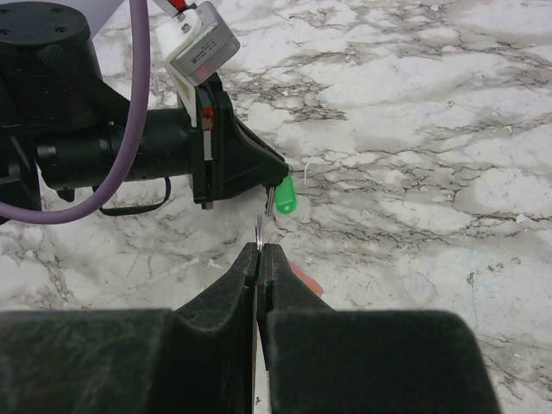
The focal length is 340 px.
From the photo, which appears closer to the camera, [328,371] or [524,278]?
[328,371]

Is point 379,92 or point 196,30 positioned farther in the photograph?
point 379,92

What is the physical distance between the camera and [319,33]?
44.6cm

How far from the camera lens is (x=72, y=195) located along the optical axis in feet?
0.94

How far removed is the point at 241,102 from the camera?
17.06 inches

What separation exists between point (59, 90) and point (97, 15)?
600 mm

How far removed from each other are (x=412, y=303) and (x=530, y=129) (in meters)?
0.19

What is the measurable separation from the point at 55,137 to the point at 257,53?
1.038 ft

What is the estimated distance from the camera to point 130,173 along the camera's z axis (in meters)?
0.26

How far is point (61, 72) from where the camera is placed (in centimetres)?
19.1

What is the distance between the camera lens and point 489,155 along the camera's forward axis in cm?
30.3

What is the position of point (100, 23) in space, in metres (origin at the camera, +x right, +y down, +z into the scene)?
(-0.351, -0.366, 0.664)

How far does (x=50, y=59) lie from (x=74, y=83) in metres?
0.02

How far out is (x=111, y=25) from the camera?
63.9 centimetres

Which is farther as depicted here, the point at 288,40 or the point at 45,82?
the point at 288,40

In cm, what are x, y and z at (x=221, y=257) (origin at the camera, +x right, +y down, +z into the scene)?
(-5.7, 4.9, 34.2)

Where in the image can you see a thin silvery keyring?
[257,231]

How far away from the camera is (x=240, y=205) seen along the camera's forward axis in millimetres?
362

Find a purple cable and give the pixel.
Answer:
[137,103]
